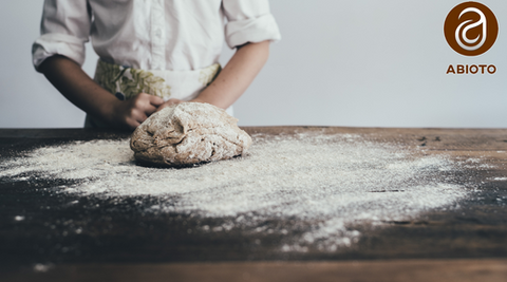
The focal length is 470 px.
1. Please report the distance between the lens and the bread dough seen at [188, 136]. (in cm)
89.9 centimeters.
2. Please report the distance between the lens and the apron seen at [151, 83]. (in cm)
123.0 centimeters.
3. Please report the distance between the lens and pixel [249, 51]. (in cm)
129.5 centimeters.
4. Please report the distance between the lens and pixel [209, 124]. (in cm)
93.2 centimeters.
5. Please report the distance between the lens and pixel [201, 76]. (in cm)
126.8 centimeters.
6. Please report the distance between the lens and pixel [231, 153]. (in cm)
94.9 centimeters.
